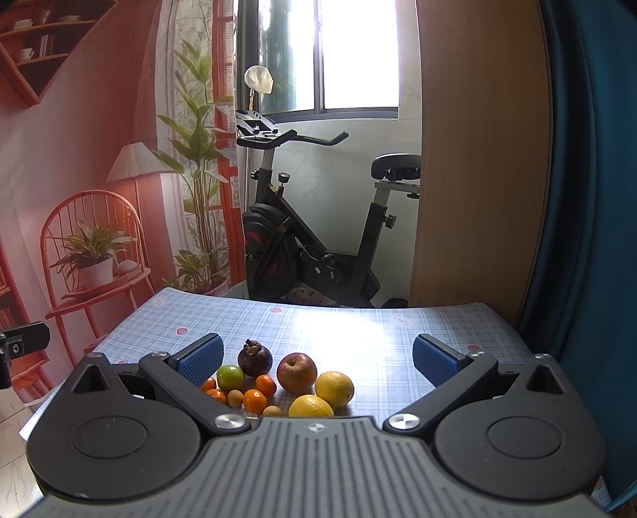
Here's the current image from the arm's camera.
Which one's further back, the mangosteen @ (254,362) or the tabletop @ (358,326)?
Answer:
tabletop
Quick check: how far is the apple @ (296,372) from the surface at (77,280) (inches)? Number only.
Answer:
34.8
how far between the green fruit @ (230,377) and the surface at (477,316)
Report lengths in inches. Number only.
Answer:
22.0
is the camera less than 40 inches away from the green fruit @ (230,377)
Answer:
Yes.
